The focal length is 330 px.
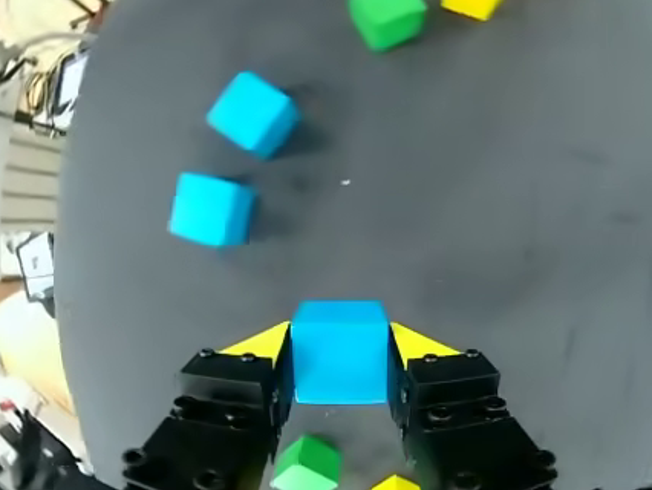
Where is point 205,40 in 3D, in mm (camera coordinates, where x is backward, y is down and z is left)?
(-168, -129, 81)

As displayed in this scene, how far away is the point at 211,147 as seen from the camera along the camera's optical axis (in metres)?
0.172

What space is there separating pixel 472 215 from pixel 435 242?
26 millimetres

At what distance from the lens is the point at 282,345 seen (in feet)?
0.314

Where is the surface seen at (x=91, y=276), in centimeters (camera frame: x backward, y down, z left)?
(-19.0, 2.8, 17.1)

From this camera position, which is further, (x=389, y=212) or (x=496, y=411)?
(x=389, y=212)

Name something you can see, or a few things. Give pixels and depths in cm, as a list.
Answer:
- blue cube (339,349): 10.0 cm

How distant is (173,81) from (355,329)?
18.3cm

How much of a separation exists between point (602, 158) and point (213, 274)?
0.257 metres

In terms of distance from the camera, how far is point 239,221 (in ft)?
0.517

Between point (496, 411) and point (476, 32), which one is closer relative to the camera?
point (496, 411)

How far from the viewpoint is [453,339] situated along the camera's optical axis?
0.168 m

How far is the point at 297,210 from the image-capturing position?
0.559 feet

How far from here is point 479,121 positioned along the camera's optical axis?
0.515 ft

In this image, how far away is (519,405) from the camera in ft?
0.550

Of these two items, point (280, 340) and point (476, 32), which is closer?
point (280, 340)

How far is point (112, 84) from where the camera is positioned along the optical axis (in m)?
0.177

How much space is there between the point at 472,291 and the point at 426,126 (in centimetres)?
9.5
